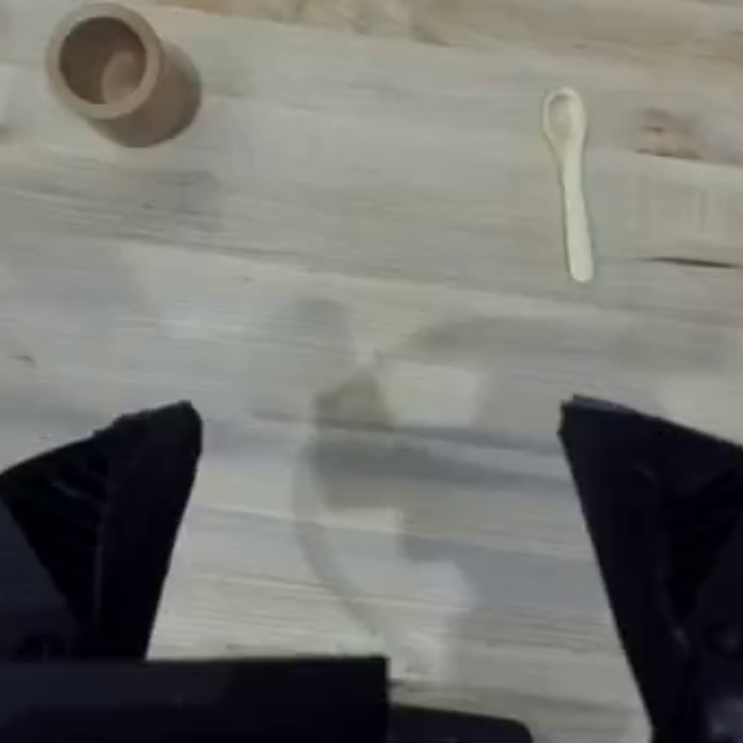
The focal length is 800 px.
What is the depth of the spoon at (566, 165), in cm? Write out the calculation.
Real size ≈ 11.0 cm
Opposite edges: (563, 87), (571, 278)
Size in pixels = √((571 - 563)² + (278 - 87)²) = 191 px
Depth = focal length · real size / size in pixels = 800 · 11.0 / 191 = 46.1 cm
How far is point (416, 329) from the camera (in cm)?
46.0
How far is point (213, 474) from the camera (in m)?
0.460
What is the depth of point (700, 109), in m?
0.460
